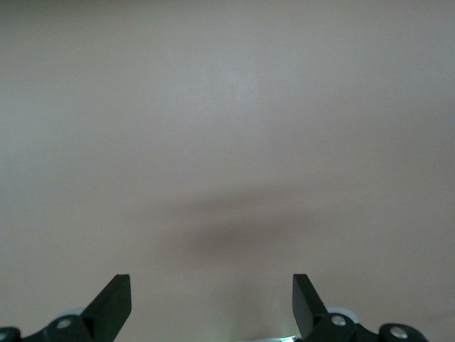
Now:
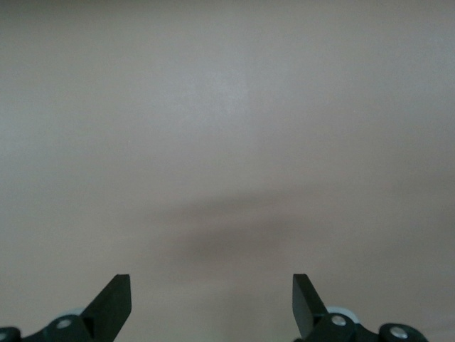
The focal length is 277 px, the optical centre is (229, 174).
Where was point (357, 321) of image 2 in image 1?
on the gripper
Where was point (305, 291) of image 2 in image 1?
on the gripper
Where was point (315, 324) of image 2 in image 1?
on the gripper
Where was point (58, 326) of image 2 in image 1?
on the gripper
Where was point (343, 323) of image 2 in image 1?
on the gripper
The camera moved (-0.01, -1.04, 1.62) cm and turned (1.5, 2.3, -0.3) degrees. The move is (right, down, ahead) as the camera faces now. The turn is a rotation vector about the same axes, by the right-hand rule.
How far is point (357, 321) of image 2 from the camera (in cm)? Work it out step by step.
In image 1: it moves with the camera, so can't triangulate
Depth by eye ≈ 65.6 cm
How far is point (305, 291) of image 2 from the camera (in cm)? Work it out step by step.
In image 1: it moves with the camera, so can't triangulate
Depth by eye ≈ 12.8 cm
